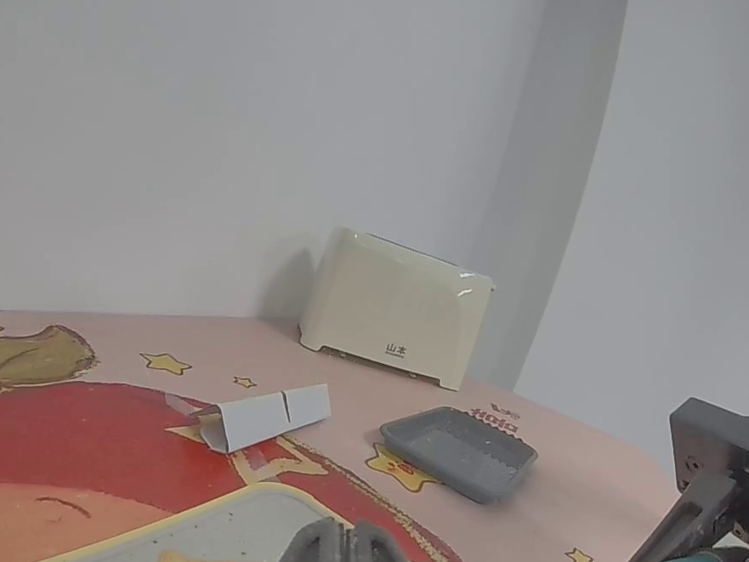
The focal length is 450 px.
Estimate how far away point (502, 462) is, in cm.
37.2
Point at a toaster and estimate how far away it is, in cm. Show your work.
Pixel: (389, 304)
Endpoints: (314, 283), (476, 337)
Size in the image = √((476 - 314)² + (337 - 283)²) = 171 px
Actual size ≈ 23.1 cm
Distance = focal length · actual size / size in the image = 450 · 23.1 / 171 = 60.8 cm
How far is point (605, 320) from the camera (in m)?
1.247
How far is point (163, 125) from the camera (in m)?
0.402
